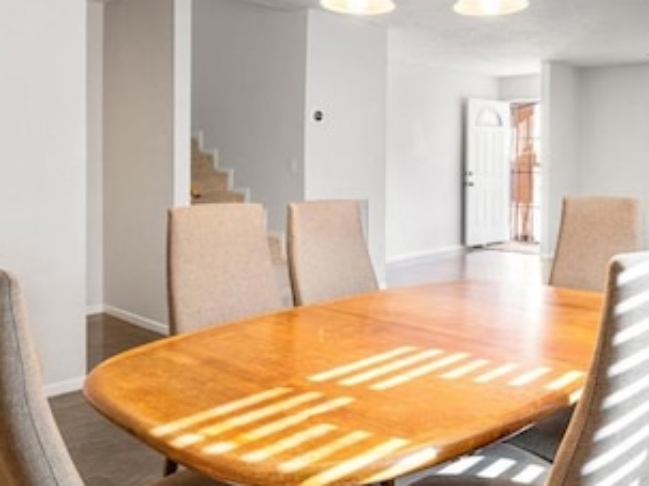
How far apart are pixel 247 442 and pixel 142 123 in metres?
3.75

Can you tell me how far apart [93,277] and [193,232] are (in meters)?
3.24

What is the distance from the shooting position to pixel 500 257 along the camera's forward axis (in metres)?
7.54

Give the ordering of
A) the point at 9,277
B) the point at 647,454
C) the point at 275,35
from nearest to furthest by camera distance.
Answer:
the point at 9,277, the point at 647,454, the point at 275,35

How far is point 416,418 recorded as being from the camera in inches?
49.3

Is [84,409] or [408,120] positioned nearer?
[84,409]

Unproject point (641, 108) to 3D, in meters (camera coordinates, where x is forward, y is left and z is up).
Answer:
(7.18, -3.88, 1.64)

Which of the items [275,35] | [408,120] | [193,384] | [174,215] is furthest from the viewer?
[408,120]

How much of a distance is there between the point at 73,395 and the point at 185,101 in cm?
186

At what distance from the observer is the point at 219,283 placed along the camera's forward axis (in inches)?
93.1

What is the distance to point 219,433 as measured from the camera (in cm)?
123

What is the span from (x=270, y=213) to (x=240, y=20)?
1.75 m

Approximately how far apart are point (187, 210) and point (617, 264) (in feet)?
5.54

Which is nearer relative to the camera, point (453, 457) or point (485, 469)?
point (453, 457)

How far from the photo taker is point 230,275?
2399 mm

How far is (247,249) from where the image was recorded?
96.7 inches

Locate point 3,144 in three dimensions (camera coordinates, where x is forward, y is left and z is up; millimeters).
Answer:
(3299, 1521, 497)

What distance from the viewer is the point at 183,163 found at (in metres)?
4.32

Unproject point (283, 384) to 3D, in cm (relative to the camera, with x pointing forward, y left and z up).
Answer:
(148, 8, -30)

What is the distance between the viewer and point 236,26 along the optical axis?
18.5ft

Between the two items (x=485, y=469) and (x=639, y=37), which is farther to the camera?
(x=639, y=37)

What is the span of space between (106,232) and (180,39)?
65.4 inches

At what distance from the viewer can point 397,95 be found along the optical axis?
24.1 ft
